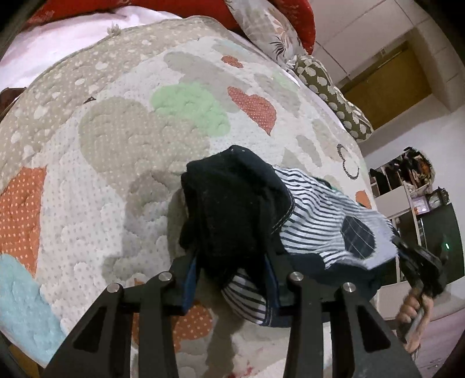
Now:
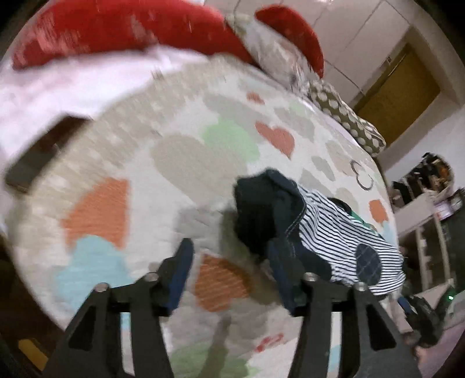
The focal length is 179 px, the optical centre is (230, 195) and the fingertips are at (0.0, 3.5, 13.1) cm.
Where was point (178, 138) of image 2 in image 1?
[117, 104]
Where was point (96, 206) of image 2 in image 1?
[6, 210]
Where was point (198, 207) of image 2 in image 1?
[130, 207]
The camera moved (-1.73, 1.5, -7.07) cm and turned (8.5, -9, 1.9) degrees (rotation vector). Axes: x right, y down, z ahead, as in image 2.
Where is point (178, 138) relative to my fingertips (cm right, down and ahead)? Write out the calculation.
Match in image 1: (117, 104)
Lens distortion: too large to triangulate
Estimated depth ≈ 23.0 cm
Right of the camera ≈ -7.2 cm
Down from the camera ≈ -7.8 cm
Offset = (right, down, depth) − fingertips = (-7.2, -7.8, 23.0) − (0.0, 3.5, 13.1) = (-7.2, -11.3, 9.9) cm
Between the fingers? no
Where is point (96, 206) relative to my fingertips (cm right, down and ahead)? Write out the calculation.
Match in image 1: (6, 210)
Lens distortion: too large to triangulate
Estimated depth ≈ 14.0 cm
Right of the camera ≈ -13.2 cm
Down from the camera ≈ 1.0 cm
Offset = (right, down, depth) − fingertips = (-13.2, 1.0, 14.0) − (0.0, 3.5, 13.1) = (-13.2, -2.5, 0.9) cm
Between the fingers? no
